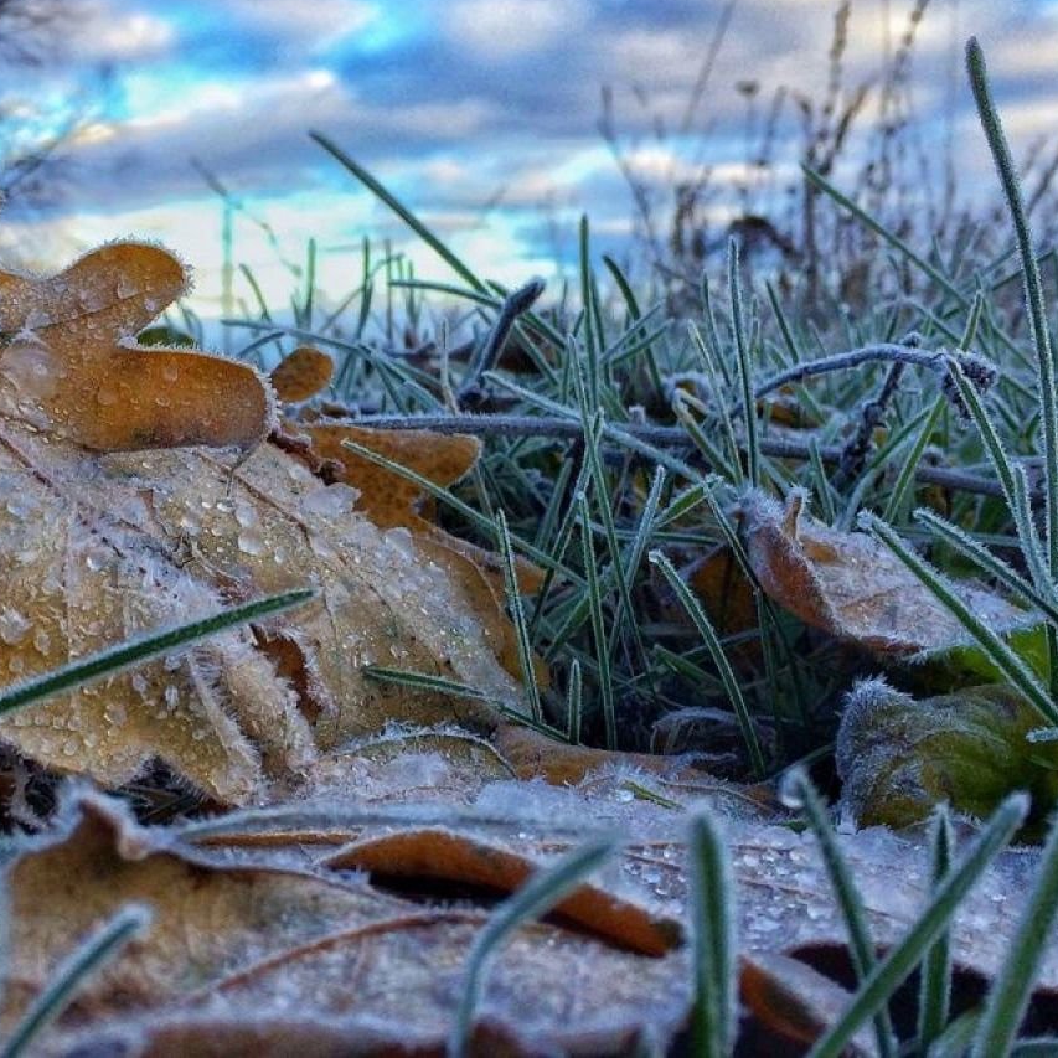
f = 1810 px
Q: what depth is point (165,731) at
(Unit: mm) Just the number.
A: 180
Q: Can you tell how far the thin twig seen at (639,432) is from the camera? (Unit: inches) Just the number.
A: 10
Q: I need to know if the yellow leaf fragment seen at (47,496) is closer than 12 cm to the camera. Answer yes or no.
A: No.
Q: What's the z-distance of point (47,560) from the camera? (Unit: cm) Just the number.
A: 19
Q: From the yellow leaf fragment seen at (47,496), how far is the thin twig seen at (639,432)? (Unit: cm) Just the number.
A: 10
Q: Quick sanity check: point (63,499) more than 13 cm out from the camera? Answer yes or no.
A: Yes.
